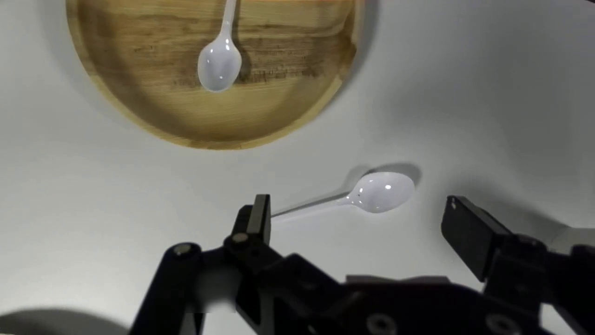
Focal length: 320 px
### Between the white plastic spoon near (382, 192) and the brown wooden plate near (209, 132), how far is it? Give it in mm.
167 millimetres

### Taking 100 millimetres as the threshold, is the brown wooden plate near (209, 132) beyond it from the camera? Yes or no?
Yes

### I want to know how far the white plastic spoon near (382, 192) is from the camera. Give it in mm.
298 millimetres

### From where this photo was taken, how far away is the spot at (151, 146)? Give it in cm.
29 centimetres

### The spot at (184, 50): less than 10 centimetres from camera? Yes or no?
No

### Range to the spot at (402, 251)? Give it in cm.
30 centimetres

